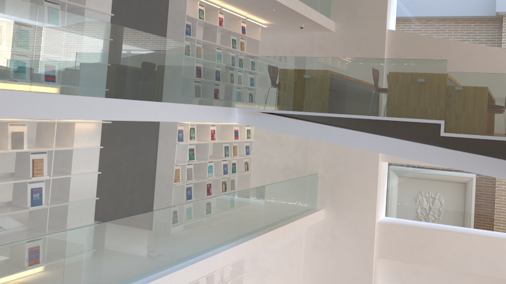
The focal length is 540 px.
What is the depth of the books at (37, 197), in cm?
614.7
